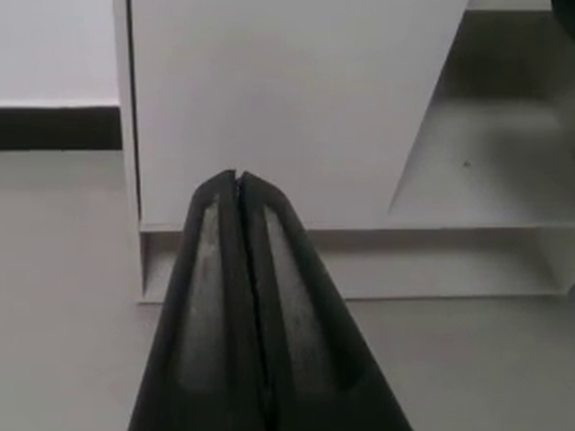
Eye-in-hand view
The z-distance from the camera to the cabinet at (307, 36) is 42.0 cm.
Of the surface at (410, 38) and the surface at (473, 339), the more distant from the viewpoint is the surface at (473, 339).
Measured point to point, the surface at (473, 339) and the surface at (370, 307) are 10.5 cm apart.
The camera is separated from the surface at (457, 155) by 64.5 cm.
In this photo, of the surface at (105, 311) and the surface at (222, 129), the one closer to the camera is the surface at (222, 129).
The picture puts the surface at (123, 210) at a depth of 67.8 cm.
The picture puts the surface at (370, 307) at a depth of 67.0 cm.
